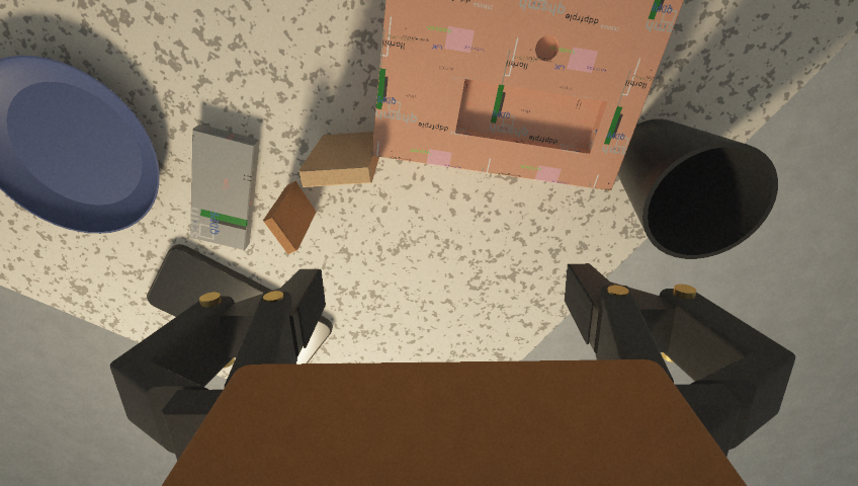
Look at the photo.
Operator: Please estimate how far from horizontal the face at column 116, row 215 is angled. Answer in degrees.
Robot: 30 degrees.
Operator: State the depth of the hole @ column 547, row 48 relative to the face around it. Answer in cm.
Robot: 0.5 cm.
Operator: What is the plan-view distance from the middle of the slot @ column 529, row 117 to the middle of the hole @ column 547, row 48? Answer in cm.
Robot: 4.0 cm.
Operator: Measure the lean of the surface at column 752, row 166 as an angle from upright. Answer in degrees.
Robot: 7 degrees.
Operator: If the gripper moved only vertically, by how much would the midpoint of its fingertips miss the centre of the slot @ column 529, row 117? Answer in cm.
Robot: 5.6 cm.
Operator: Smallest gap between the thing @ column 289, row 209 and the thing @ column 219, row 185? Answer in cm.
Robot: 2.4 cm.
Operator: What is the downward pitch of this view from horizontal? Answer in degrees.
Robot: 60 degrees.
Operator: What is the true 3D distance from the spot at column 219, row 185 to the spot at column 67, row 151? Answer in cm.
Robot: 11.7 cm.
